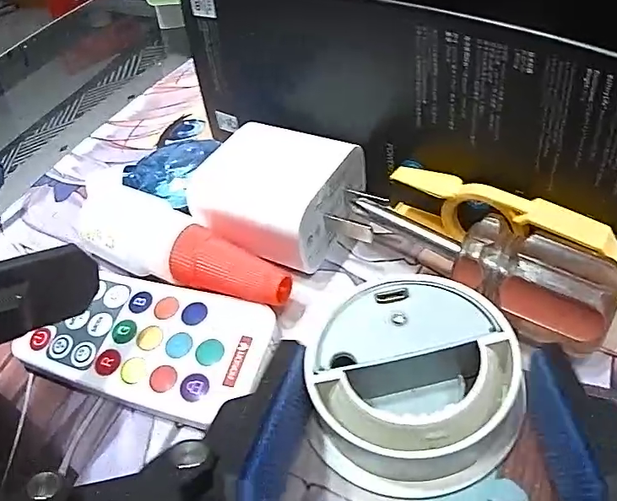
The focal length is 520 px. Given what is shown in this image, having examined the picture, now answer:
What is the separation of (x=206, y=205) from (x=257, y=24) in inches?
2.38

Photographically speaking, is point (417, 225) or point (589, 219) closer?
point (589, 219)

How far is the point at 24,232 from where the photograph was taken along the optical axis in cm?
19.7

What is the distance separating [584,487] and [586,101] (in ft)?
0.278

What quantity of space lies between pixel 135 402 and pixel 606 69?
0.142 m

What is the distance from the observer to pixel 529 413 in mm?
114

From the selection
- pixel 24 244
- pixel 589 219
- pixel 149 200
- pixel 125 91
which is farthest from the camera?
pixel 125 91

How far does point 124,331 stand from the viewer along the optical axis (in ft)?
0.477

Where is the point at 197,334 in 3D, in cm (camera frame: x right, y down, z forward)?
(-3.1, 2.3, 14.1)

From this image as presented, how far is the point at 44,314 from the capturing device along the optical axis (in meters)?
0.114

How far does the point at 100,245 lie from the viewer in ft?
0.541

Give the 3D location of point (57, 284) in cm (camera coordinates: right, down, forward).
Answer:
(-6.3, 0.9, 11.8)

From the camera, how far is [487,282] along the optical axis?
124 millimetres

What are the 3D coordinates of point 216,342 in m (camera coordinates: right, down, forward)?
(-0.025, 0.025, 0.138)

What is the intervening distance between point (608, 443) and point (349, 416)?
0.181 ft

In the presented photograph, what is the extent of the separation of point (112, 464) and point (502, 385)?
10.1cm

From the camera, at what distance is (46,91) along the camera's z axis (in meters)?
0.309

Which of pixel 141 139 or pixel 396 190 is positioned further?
pixel 141 139

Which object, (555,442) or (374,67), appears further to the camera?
(374,67)

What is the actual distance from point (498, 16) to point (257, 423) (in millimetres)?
210

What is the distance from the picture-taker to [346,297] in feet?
0.419

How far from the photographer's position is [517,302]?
120 millimetres

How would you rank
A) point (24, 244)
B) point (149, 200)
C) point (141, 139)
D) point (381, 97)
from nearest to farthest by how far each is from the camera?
point (381, 97), point (149, 200), point (24, 244), point (141, 139)
